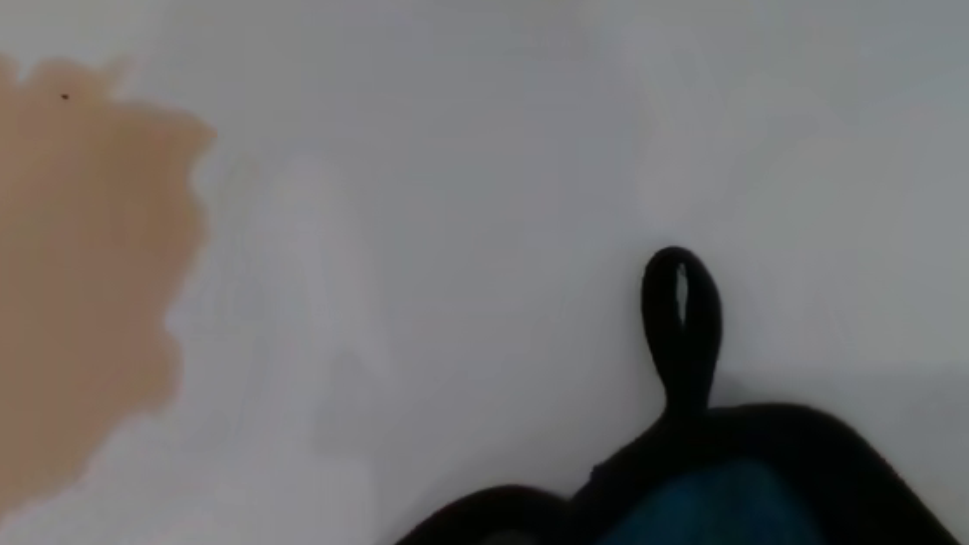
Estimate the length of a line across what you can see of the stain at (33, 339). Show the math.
True span ≈ 9.4 cm
Opposite edges: (33, 70), (33, 500)
Apparent span = 500 - 70 = 430 px
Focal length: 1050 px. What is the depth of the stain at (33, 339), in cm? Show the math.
Depth = focal length × true span / apparent span = 1050 × 9.4 / 430 = 23.0 cm
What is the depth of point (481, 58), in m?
0.241
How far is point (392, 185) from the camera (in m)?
0.234
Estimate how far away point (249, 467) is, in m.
0.223
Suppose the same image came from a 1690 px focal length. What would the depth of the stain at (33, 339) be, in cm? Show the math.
Depth = focal length × true span / apparent span = 1690 × 9.4 / 430 = 36.9 cm
